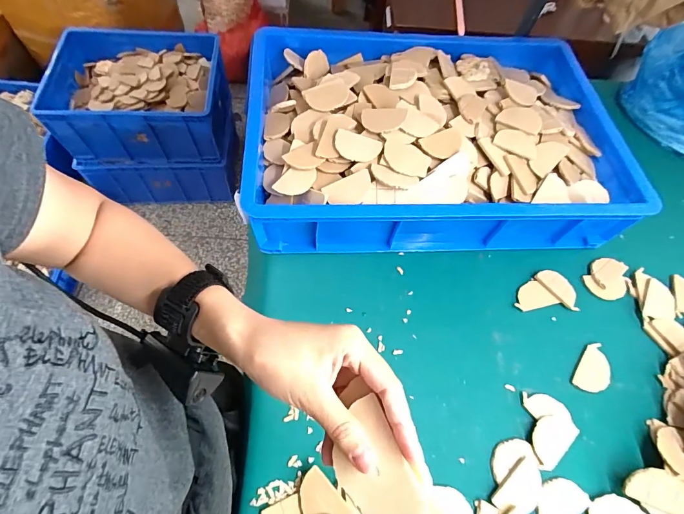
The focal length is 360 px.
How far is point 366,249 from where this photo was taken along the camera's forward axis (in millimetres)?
586

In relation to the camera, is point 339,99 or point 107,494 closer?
point 107,494

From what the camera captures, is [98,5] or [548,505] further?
[98,5]

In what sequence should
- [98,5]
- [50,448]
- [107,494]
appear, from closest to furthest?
1. [50,448]
2. [107,494]
3. [98,5]

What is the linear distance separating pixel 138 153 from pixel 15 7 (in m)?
0.852

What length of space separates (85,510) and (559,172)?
665 millimetres

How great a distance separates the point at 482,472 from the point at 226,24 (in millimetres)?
1985

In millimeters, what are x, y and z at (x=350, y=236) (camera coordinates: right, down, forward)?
(13, -32, 581)

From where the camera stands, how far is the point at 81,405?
173mm

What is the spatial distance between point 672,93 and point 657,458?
761 mm

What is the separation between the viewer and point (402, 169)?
521 millimetres

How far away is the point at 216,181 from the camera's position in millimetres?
1410

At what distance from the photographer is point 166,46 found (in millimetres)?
1318

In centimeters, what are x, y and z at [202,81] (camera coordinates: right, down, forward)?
(-49.9, -62.8, 129.9)

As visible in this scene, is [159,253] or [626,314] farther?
[626,314]

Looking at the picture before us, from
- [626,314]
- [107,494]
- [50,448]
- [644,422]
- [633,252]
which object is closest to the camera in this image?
[50,448]

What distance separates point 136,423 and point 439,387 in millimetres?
395

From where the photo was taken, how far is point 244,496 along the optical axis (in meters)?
0.426

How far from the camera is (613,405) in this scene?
1.670 ft

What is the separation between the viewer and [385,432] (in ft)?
0.731

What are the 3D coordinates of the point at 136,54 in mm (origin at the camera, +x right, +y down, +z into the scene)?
(-725, -714, 1283)

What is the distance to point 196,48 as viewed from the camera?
130.1 cm

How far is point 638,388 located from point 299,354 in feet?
1.824
